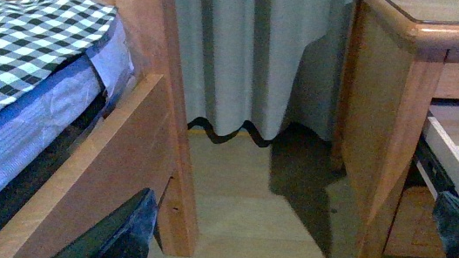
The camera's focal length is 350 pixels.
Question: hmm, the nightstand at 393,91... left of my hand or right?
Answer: right

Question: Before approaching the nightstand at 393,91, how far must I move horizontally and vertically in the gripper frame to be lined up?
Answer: right 0.162 metres; down 0.111 metres

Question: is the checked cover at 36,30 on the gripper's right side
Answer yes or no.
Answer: no

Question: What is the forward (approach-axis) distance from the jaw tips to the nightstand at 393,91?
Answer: approximately 0.337 metres

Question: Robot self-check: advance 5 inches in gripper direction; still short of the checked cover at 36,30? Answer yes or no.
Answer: yes

